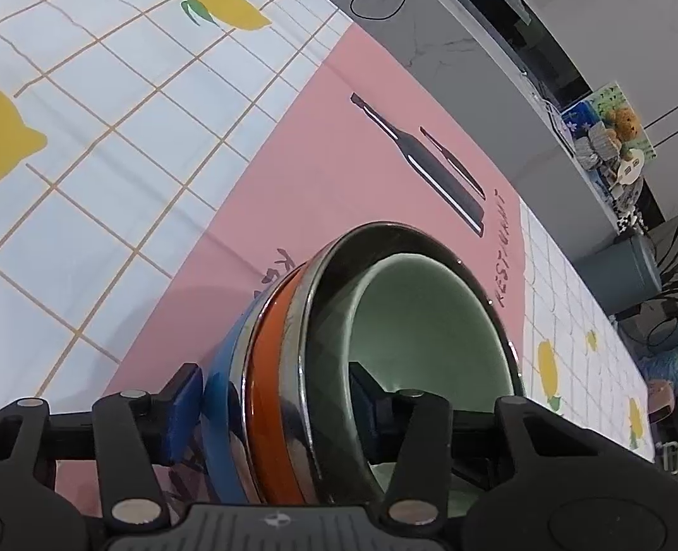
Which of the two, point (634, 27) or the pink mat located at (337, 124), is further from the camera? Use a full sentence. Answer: Of point (634, 27) and the pink mat located at (337, 124), the more distant from the viewpoint is point (634, 27).
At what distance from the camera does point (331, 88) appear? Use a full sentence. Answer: Point (331, 88) sits 35.6 cm from the camera.
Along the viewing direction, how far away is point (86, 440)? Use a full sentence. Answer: Point (86, 440) lies at roughly 8.6 cm from the camera.
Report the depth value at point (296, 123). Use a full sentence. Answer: The scene depth at point (296, 123) is 30.6 cm.
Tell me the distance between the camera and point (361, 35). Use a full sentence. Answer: Seen from the camera, point (361, 35) lies at a depth of 44.9 cm.
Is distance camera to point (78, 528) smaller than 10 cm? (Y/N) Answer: Y
